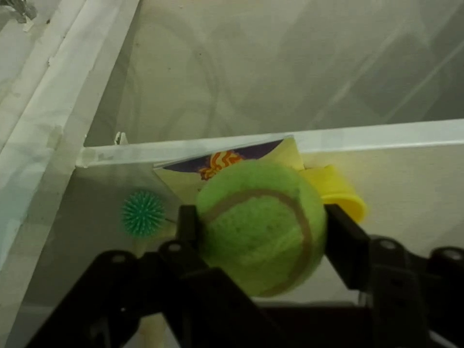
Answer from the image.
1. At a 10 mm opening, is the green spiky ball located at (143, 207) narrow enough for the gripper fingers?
no
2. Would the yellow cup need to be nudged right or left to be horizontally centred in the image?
left
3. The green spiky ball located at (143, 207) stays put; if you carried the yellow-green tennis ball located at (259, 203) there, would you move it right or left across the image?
left
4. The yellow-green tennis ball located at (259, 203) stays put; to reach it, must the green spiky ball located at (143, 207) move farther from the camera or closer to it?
closer
